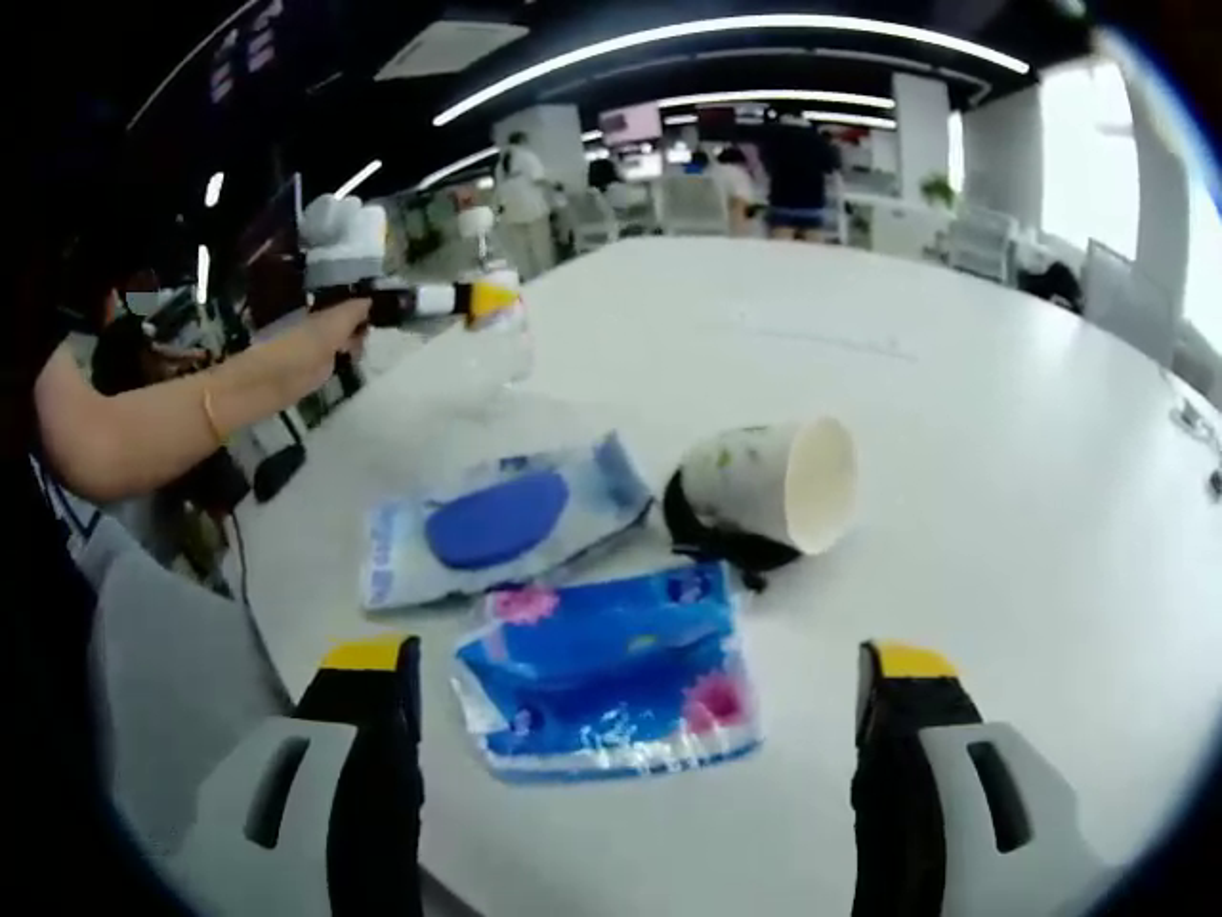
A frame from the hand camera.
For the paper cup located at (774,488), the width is 5 centimetres.
